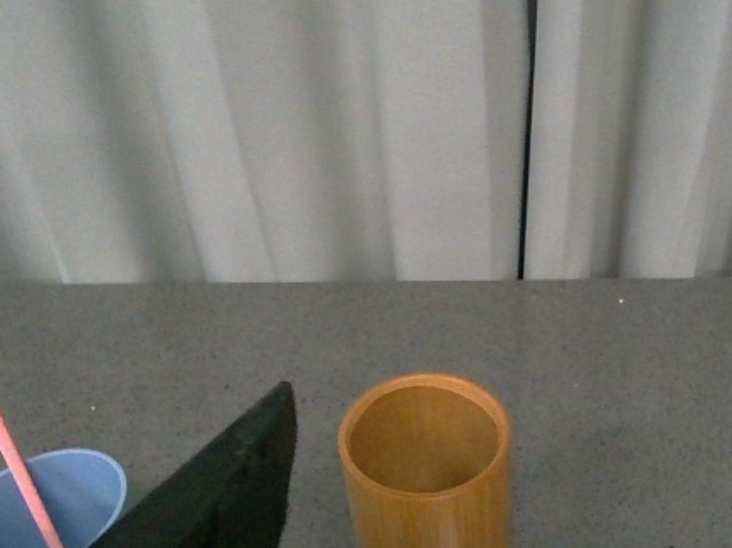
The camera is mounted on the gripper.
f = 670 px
Of the two candidates, the holder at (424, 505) and the blue cup, the one nearest the TCP is the holder.
